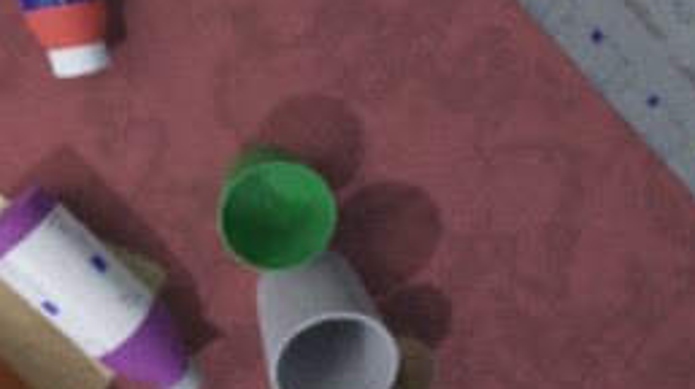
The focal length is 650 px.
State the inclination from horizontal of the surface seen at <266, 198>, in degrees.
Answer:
0
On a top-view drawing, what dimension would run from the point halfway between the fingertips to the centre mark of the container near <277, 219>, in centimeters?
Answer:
7
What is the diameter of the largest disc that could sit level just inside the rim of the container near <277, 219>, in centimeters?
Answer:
7
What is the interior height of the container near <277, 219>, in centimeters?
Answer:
5
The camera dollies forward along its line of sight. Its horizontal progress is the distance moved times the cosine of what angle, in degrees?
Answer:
67
